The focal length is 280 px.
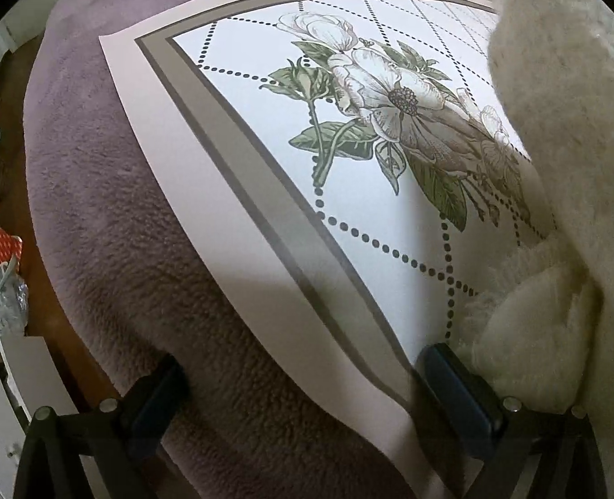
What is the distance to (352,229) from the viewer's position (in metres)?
0.10

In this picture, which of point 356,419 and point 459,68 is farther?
point 459,68

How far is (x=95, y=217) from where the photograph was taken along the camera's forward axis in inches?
3.47

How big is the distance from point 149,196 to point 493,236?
15.4cm

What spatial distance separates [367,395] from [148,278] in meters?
0.09

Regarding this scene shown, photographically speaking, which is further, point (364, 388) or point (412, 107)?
point (412, 107)

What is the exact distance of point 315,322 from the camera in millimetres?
92

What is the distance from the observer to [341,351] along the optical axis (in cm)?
9.1

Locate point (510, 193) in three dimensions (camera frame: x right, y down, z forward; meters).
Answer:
(0.117, -0.034, 0.128)

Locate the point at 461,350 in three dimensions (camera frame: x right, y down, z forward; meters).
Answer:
(0.063, 0.040, 0.096)

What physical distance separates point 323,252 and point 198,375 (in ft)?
0.20

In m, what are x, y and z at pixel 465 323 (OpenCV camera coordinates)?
(0.067, 0.030, 0.102)

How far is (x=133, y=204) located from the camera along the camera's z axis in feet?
0.30

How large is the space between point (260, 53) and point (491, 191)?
144 mm

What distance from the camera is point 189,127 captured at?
10.4cm

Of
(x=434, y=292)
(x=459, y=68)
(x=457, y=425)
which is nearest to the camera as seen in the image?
(x=457, y=425)

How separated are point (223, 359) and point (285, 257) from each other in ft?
0.14

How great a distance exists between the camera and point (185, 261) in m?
0.09

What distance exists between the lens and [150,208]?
0.303 feet

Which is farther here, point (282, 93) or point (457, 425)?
point (282, 93)

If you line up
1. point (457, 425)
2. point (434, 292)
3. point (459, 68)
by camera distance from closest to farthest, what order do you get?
1. point (457, 425)
2. point (434, 292)
3. point (459, 68)

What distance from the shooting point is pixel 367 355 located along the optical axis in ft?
0.30

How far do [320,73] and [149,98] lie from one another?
0.279ft
